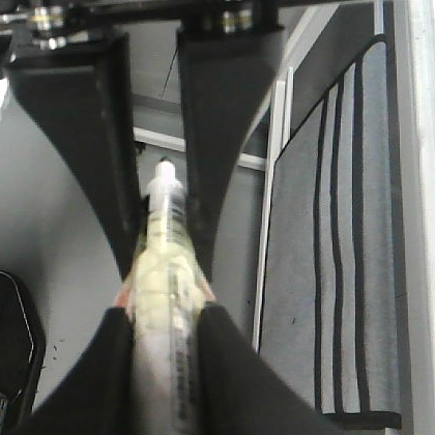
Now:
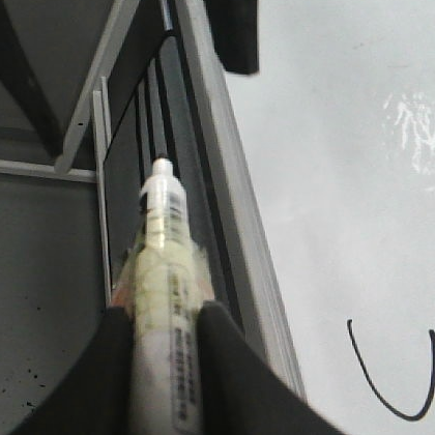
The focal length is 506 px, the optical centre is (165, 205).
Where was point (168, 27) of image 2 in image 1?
[378, 31]
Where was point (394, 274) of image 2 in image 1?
out of view
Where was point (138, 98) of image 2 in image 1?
[327, 104]
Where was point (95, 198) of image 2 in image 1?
[261, 185]
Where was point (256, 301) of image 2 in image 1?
out of view
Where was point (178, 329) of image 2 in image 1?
moved
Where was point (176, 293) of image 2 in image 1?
moved
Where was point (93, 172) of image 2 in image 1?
[263, 160]
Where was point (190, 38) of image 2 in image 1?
[406, 56]
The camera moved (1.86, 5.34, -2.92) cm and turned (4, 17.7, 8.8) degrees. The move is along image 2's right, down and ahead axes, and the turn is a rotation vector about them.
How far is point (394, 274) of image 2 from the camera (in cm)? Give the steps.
Match in image 1: out of view, so can't triangulate
Depth ≈ 30.7 cm
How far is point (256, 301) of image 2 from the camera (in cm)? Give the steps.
Match in image 1: out of view, so can't triangulate
Depth ≈ 34.6 cm
